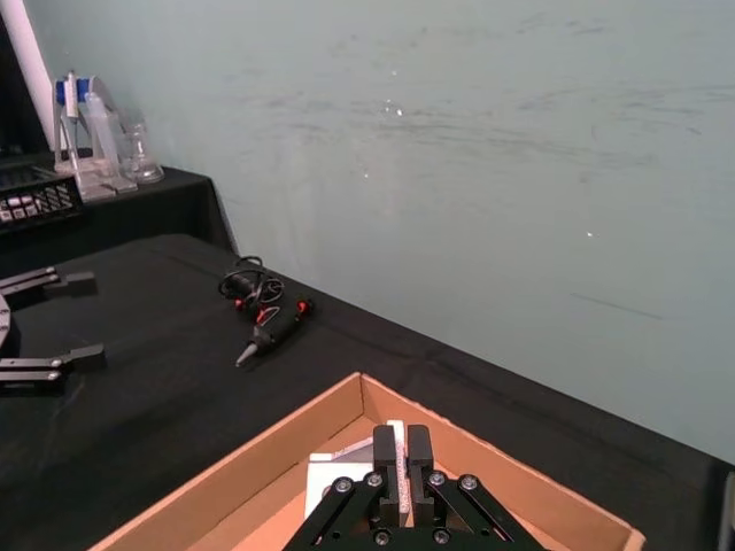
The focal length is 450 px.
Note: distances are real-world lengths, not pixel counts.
Input: The point at column 519, row 487 to the point at column 219, row 432, how far?
Output: 8.9 inches
Input: For this image, determine the depth of the point at column 170, row 206.
Output: 47.2 inches
Input: Who is nearer to the camera, the point at column 334, row 507 or the point at column 219, row 432?
Output: the point at column 334, row 507
Input: In three-dimensional space, how far apart are the point at column 170, row 206 and the point at column 31, row 467?
Output: 38.1 inches
Input: Tell me the distance from the viewpoint to the point at column 68, row 114.
Output: 55.1 inches
